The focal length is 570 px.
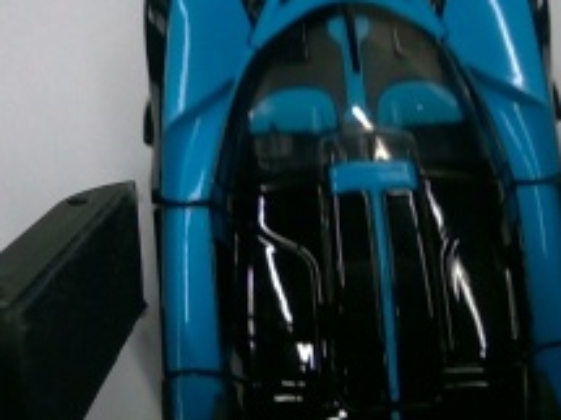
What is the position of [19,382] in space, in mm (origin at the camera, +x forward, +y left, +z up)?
(64, 28, -18)

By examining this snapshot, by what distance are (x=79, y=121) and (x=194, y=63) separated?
0.046 metres

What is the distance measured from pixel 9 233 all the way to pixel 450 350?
0.084 meters

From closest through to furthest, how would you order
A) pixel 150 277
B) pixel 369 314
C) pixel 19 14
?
pixel 369 314
pixel 150 277
pixel 19 14

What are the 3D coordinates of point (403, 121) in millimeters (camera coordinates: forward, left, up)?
(77, -17, 12)

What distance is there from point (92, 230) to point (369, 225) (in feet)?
0.119

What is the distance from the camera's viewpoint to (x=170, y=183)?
0.255ft

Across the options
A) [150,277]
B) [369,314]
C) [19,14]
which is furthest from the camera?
[19,14]

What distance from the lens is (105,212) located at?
0.080 m

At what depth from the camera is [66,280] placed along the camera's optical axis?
70 mm

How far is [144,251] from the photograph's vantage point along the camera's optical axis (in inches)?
3.78

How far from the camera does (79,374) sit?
75 millimetres

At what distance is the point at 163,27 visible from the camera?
78mm

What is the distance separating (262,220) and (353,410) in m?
0.027

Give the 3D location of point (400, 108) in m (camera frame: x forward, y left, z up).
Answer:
(0.077, -0.017, 0.014)

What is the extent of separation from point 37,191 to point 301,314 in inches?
2.51

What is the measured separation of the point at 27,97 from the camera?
4.50 inches

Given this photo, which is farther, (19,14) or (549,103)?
(19,14)

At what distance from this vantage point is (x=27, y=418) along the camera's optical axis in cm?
6.5

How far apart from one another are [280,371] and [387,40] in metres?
0.048

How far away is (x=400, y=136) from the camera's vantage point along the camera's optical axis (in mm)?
76

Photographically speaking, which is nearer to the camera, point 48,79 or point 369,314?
point 369,314
